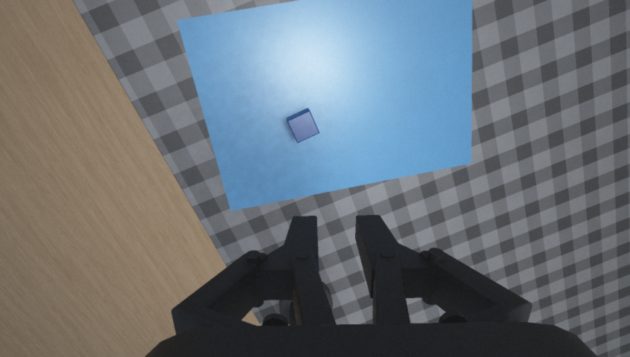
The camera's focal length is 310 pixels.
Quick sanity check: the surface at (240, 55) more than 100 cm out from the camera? No.
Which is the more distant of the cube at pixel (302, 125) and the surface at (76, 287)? Looks like the surface at (76, 287).
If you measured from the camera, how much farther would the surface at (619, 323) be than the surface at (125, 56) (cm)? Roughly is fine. 26 cm farther.
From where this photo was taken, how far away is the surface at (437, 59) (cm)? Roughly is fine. The camera is 43 cm from the surface at (437, 59).
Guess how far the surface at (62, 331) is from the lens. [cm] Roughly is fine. I'd estimate 154 cm.
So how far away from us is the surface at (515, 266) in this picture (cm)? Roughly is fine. I'd say 56 cm.
